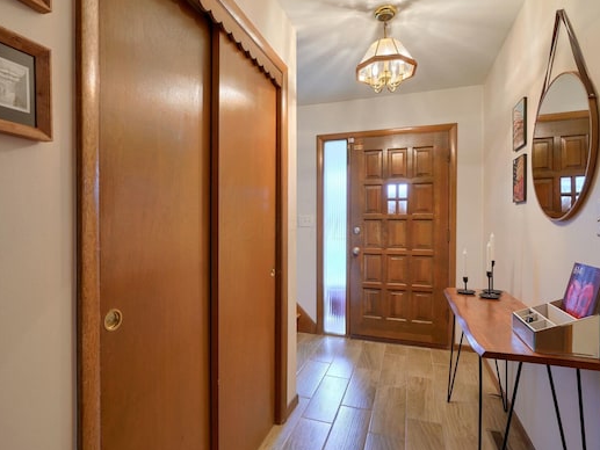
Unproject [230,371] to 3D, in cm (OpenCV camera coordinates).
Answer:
(-31, 66, 141)

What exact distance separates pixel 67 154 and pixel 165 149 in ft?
1.24

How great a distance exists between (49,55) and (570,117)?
1.78 meters

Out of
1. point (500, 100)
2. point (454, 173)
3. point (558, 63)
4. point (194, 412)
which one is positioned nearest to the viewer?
point (194, 412)

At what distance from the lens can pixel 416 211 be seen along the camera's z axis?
3.12 metres

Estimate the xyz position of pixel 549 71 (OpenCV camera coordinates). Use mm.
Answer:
(1184, -729, 1556)

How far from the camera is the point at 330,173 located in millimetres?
3401

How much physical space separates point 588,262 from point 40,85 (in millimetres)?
1733

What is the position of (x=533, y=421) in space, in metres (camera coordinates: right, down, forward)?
(1.21, 1.02, 1.67)

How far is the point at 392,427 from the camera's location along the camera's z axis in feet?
6.10

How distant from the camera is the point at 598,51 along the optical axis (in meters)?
1.18

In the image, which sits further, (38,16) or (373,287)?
(373,287)

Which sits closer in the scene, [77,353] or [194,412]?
[77,353]

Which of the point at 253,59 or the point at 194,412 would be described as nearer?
the point at 194,412

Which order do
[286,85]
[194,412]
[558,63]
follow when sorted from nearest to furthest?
[194,412] → [558,63] → [286,85]

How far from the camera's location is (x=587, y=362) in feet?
3.54

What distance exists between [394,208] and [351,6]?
1.82m

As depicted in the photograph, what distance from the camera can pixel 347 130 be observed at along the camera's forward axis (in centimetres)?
332

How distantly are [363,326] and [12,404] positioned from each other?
9.87 ft

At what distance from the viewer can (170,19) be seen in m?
1.10

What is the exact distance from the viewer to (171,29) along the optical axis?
43.4 inches

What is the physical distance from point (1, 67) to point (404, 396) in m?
2.54

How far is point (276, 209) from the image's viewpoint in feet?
6.08
